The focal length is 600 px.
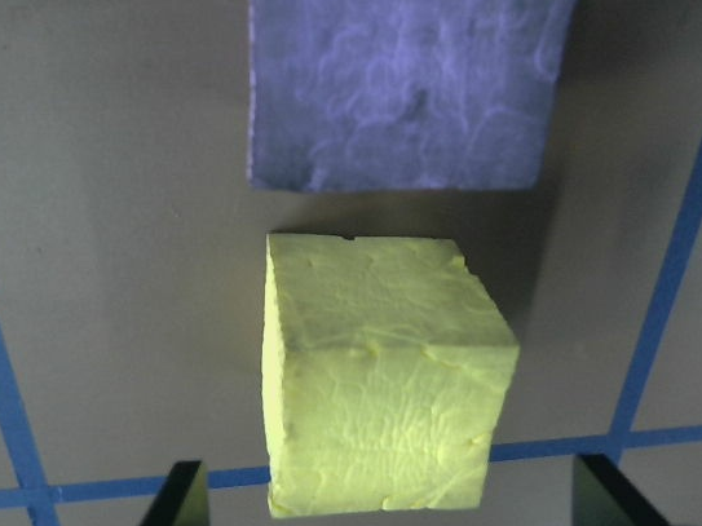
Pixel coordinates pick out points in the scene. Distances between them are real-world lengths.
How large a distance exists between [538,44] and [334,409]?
0.095 meters

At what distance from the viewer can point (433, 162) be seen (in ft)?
0.401

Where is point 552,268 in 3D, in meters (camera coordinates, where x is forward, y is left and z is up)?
(0.214, -0.072, -0.002)

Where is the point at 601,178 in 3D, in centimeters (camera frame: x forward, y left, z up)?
(19.9, -8.3, 2.8)

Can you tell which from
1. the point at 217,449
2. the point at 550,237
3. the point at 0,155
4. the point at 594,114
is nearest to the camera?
the point at 0,155

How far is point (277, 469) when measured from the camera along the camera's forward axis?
15.9 centimetres

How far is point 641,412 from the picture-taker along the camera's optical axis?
0.850ft

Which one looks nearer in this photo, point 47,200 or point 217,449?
point 47,200

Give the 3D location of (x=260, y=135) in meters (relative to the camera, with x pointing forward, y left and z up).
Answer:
(0.114, 0.017, 0.025)

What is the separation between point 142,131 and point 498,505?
224mm

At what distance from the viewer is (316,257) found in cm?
18.1

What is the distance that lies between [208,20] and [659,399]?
0.760ft

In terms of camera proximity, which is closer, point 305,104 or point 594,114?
point 305,104

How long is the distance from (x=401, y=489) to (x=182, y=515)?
66 mm

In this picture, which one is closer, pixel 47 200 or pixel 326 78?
pixel 326 78

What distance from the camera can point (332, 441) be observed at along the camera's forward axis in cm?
15.6

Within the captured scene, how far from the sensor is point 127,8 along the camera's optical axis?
15.3 cm

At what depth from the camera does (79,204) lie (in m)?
0.177

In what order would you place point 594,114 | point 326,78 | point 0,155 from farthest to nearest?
point 594,114
point 0,155
point 326,78

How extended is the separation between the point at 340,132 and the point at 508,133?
0.034m

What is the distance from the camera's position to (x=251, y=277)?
198mm

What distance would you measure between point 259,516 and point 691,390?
19.2cm

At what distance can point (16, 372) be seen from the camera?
0.204 m
